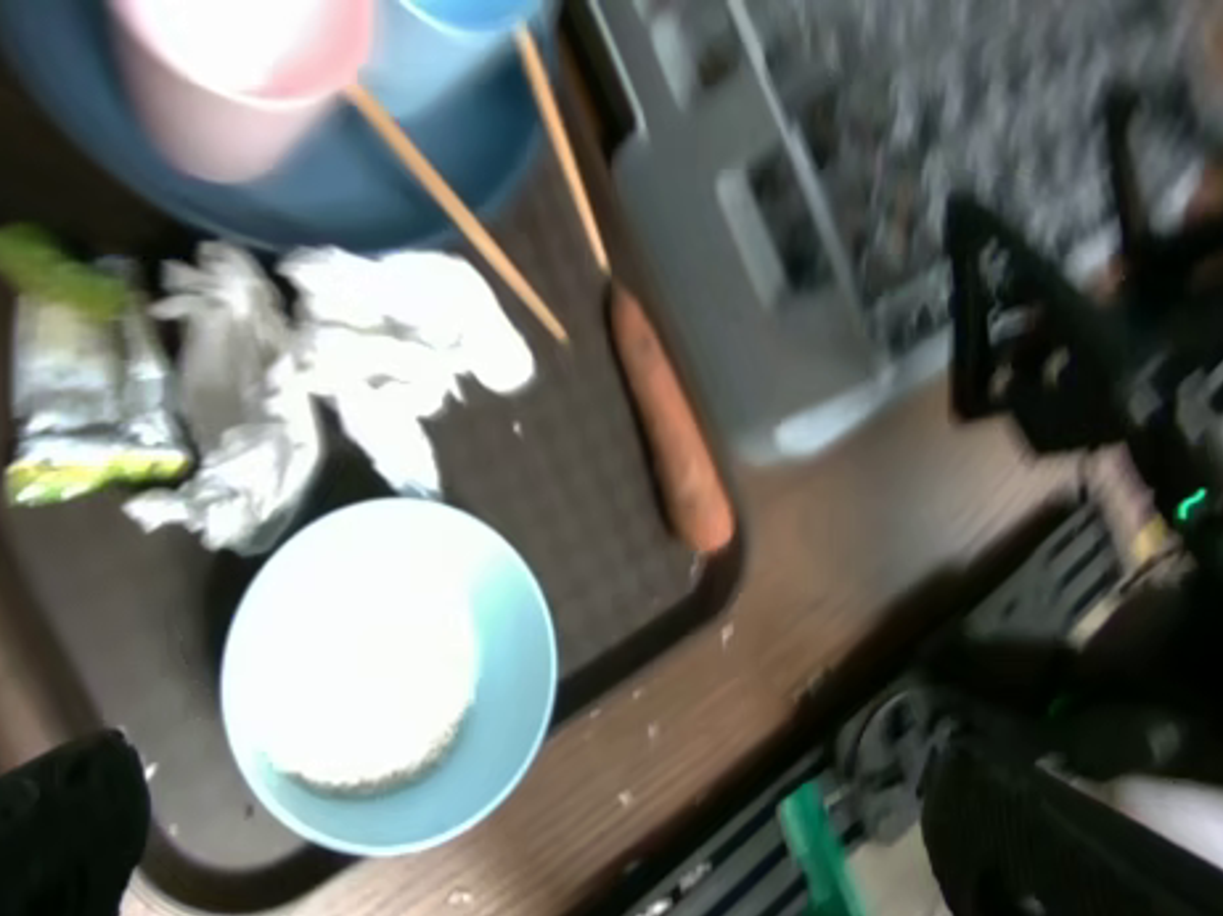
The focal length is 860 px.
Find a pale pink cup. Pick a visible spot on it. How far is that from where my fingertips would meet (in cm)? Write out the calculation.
Where the fingertips would meet: pixel (524, 782), depth ≈ 9.5 cm
Pale pink cup: pixel (242, 67), depth ≈ 25.9 cm
Forward = object depth - fingertip depth = 25.9 - 9.5 = 16.4 cm
Right of the fingertips ≈ -8.7 cm
Down from the fingertips ≈ -15.8 cm
Straight-line distance = √(forward² + right² + down²) = √(16.4² + (-8.7)² + (-15.8)²) = 24.4 cm
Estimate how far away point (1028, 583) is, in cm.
51.2
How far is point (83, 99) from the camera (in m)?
0.30
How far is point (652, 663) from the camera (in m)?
0.39
